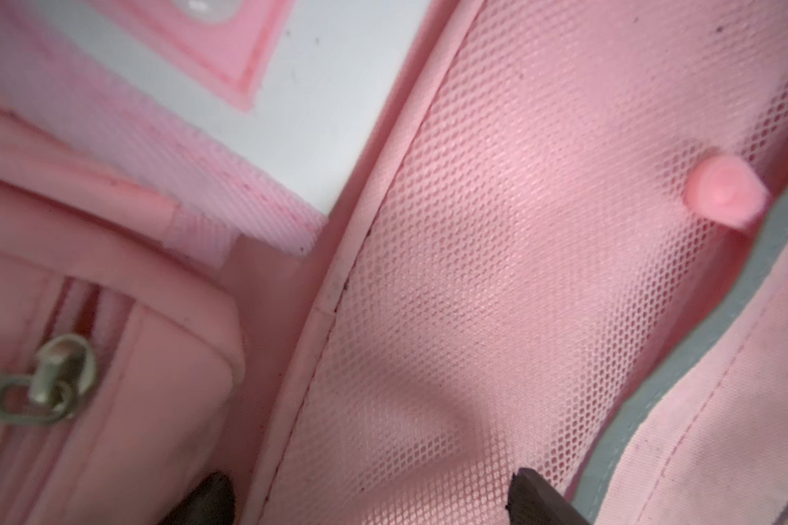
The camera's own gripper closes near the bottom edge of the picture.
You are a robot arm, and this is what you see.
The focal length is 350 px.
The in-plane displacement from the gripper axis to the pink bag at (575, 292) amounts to 56 millimeters right and 47 millimeters up.
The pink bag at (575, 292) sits 76 millimeters from the gripper's fingertips.
